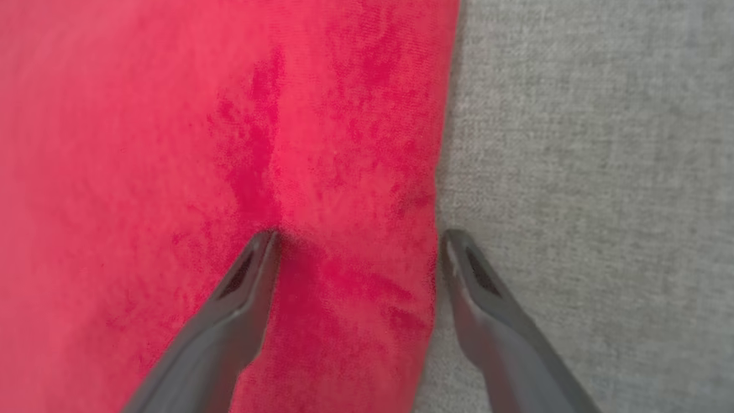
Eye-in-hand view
How far apart are the spot at (x=380, y=26) and the spot at (x=657, y=7) in real space, point to point (cm)? Round it. Answer in JSON.

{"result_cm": 6}

What depth does the camera see the spot at (x=380, y=26) at (cm)? Round it. Answer in JSON.

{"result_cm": 10}

Estimate the distance from the camera to the spot at (x=385, y=260). I need it in cm. Round it. Answer in JSON.

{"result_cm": 10}

Looking at this photo, what's the depth of the spot at (x=354, y=364) (cm)? Round it. Answer in JSON.

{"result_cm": 10}

Depth of the spot at (x=657, y=7) from the viewer (cm)? Round it. Answer in JSON.

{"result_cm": 8}

